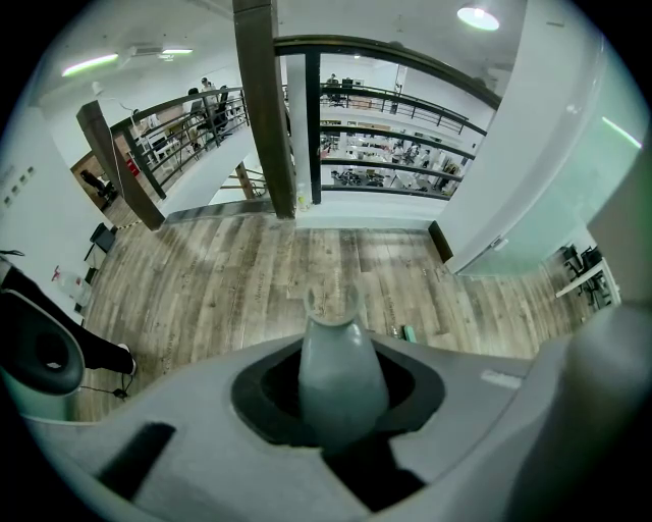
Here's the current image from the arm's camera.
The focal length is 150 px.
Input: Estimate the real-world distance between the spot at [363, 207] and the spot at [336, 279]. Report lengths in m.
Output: 0.552 meters
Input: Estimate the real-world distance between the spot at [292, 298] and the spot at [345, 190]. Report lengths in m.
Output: 0.746 meters
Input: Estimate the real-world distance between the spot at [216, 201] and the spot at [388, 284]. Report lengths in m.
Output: 2.975 meters
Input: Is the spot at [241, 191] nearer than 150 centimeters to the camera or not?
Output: no
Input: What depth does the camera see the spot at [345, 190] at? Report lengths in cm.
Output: 96.2 centimeters
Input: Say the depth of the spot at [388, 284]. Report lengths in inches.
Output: 33.0 inches
